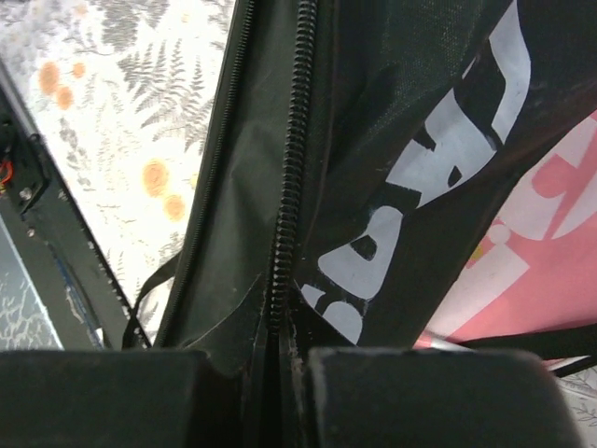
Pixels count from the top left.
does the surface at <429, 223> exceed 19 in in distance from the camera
no
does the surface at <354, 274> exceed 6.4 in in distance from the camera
yes
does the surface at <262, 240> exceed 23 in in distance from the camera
no
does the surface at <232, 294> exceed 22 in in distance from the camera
no
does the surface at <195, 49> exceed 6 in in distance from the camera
yes
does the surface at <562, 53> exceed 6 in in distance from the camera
yes
